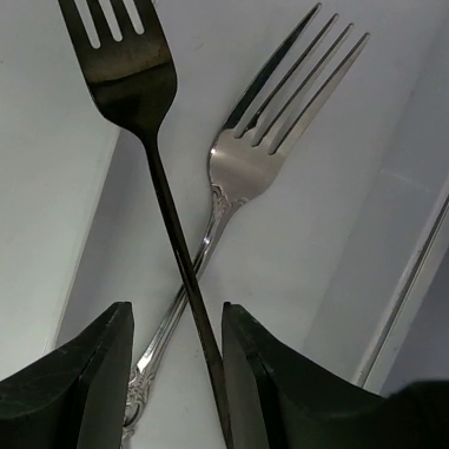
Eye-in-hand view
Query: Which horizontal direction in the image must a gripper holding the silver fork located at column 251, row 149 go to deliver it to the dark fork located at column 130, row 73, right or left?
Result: left
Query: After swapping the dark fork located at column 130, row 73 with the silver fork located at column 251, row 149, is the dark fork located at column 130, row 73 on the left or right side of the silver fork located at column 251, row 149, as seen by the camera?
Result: right
